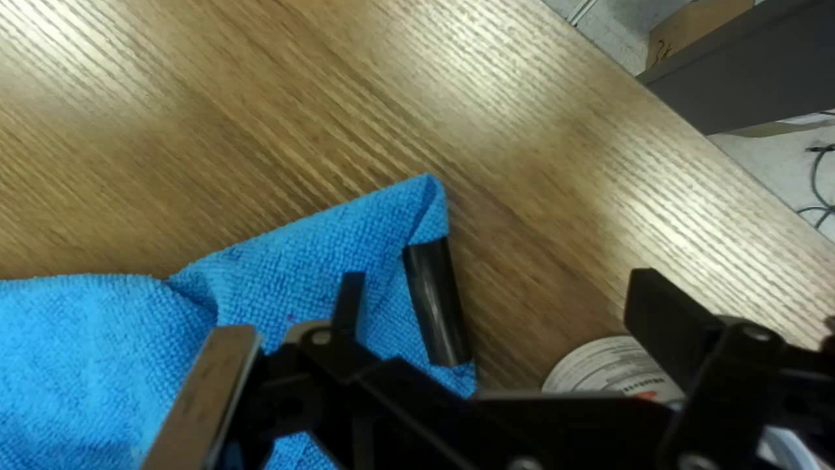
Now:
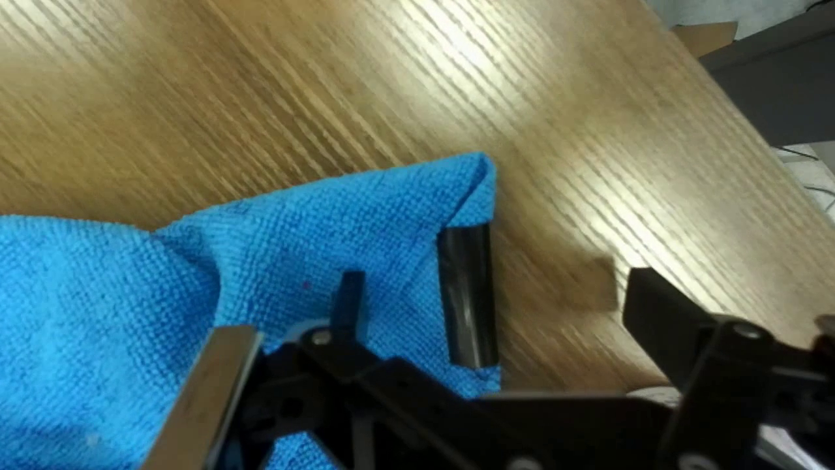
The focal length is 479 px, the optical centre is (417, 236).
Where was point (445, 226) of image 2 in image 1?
[407, 243]
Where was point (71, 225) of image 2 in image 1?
[101, 279]
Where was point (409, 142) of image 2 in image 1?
[373, 177]
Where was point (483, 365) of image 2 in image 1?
[457, 363]
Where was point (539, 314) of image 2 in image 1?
[507, 316]
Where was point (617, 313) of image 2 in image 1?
[581, 309]
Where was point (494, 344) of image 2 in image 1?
[466, 344]
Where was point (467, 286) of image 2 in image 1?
[433, 298]
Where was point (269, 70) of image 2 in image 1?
[248, 131]
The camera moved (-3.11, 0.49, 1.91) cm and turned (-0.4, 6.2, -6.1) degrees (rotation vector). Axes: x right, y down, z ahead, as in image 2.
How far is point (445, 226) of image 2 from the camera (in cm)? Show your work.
Same point in image 1: (407, 243)
Lens distortion: small
Corrected for the turn = (407, 243) rotated by (0.4, -6.2, 6.1) degrees = (354, 236)
Parallax in x = 354 - 445 = -91 px
Pixels from centre = 354 - 417 = -63 px
Depth = (focal length × move right - pixels from centre × move ahead) / parallax = (479 × (-3.11) - (-63) × 1.91) / (-91) = (-1489.69 - (-120.33)) / (-91) = -1369.36 / (-91) = 15.0 cm
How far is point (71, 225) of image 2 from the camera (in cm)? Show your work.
Same point in image 1: (101, 279)
Lens distortion: small
Corrected for the turn = (101, 279) rotated by (0.4, -6.2, 6.1) degrees = (18, 240)
Parallax in x = 18 - 71 = -53 px
Pixels from centre = 18 - 417 = -399 px
Depth = (focal length × move right - pixels from centre × move ahead) / parallax = (479 × (-3.11) - (-399) × 1.91) / (-53) = (-1489.69 - (-762.09)) / (-53) = -727.6 / (-53) = 13.7 cm
